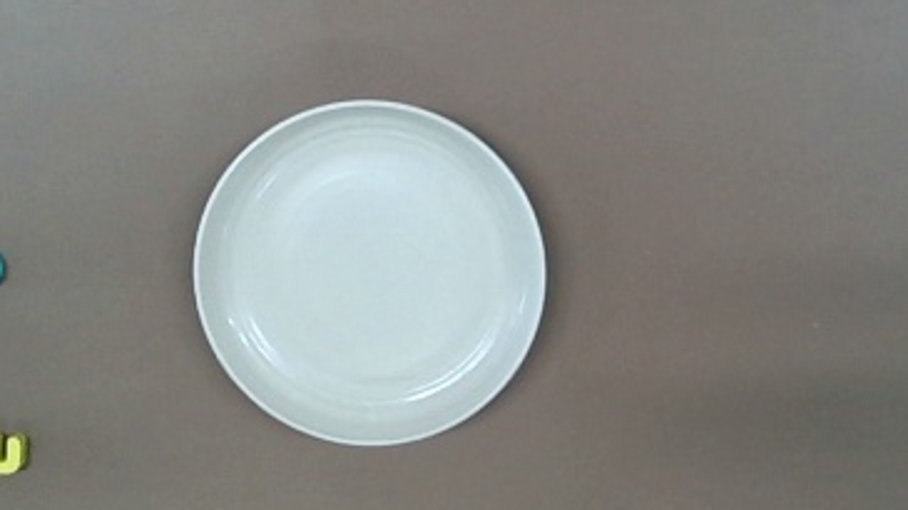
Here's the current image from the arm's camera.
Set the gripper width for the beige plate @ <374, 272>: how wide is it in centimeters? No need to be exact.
20
